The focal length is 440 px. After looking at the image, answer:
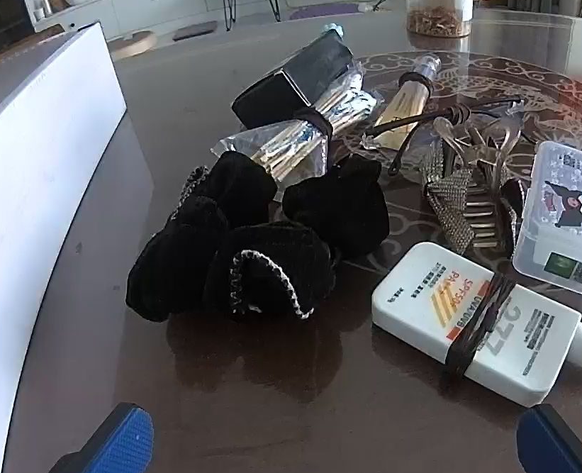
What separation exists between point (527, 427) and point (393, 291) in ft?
0.31

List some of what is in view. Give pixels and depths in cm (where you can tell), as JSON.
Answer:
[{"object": "white bottle", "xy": [527, 344], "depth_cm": 15.4}, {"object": "black case", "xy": [292, 85], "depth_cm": 28.7}, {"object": "clear cartoon-print box", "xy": [580, 215]}, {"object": "dark round table", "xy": [313, 450], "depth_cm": 15.5}]

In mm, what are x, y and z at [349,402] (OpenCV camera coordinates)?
(23, 68, 169)

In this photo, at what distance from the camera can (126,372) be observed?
19.4cm

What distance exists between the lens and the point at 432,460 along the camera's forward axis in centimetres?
14.4

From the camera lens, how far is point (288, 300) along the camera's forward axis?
0.17 metres

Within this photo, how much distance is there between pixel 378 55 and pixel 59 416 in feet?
1.42

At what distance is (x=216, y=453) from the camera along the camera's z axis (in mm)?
160

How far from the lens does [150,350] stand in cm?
20.2

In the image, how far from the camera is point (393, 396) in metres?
0.17

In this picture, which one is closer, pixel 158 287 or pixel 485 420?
pixel 485 420

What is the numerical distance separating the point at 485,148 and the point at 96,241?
0.24 metres

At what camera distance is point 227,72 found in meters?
0.45

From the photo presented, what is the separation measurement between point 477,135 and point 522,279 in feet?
0.26

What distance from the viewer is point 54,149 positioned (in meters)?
0.28

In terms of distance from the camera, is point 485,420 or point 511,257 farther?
point 511,257

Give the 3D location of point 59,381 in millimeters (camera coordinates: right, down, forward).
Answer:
(-122, 71, 196)

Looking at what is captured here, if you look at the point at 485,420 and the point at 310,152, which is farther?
the point at 310,152
